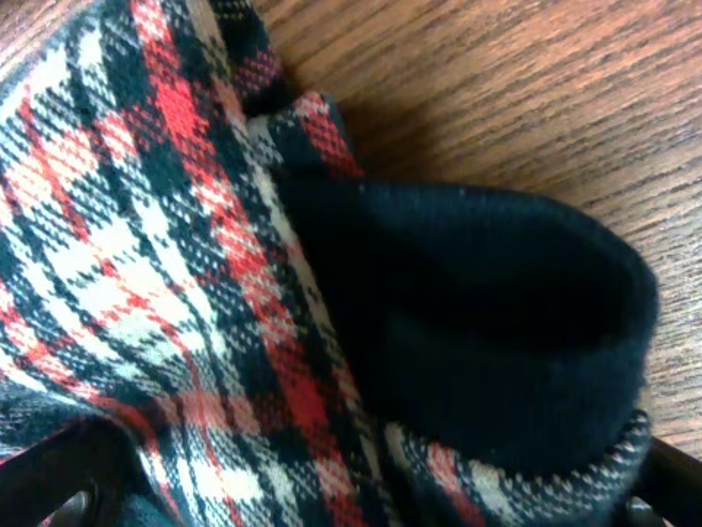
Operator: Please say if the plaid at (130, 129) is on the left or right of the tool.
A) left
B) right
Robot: A
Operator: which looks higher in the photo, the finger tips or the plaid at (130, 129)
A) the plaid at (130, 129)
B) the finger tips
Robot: A
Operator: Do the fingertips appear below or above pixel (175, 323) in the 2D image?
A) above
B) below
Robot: B
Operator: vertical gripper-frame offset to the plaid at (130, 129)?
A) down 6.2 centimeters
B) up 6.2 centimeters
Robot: B
